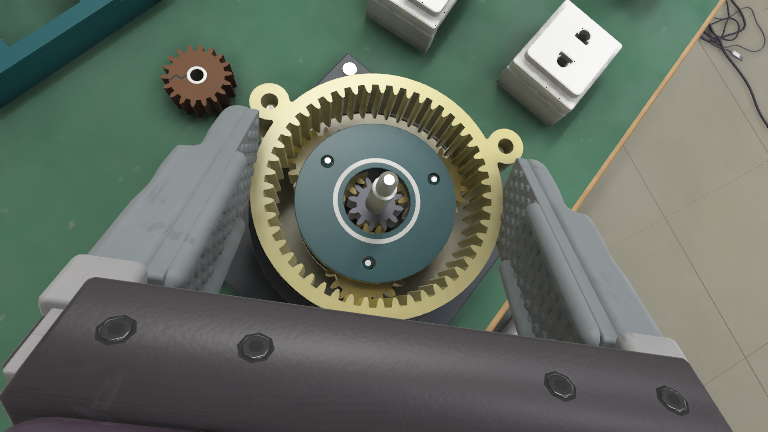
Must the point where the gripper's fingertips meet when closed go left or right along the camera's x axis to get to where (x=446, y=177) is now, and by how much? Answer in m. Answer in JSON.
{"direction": "right", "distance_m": 0.023}

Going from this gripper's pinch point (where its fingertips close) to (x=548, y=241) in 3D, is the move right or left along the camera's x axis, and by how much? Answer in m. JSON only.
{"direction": "right", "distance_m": 0.042}

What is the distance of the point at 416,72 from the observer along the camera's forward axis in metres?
0.224

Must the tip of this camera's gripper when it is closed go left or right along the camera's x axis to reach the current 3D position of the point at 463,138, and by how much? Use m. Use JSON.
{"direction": "right", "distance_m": 0.028}

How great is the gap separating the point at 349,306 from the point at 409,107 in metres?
0.077

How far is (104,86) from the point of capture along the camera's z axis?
0.201m

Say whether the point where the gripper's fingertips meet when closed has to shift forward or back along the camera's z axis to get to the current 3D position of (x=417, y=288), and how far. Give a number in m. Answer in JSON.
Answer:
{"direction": "forward", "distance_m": 0.024}

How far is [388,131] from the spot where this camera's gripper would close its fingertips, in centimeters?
2.0

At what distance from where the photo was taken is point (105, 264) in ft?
0.252

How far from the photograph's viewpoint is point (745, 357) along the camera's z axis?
3.755 feet

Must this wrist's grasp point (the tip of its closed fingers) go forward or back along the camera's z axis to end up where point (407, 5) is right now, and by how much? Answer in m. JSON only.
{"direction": "forward", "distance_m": 0.054}

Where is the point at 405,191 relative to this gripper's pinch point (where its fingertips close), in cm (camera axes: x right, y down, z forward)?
(0.8, 0.6, 1.4)

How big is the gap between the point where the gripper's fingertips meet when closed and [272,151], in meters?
0.037

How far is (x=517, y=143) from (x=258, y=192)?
9.0 centimetres

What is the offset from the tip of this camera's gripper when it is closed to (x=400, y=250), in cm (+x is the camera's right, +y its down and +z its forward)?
(0.6, 2.8, 0.5)

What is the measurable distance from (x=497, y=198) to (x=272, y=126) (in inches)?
3.11

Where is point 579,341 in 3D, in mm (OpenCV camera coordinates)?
(40, 26, 93)

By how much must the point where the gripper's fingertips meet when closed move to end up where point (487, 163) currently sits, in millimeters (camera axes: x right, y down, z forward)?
(36, -3, 3)

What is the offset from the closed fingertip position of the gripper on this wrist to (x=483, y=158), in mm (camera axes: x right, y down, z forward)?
(35, -4, 3)

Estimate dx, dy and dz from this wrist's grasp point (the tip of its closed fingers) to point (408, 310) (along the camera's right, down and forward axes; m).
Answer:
(0.008, 0.045, -0.010)
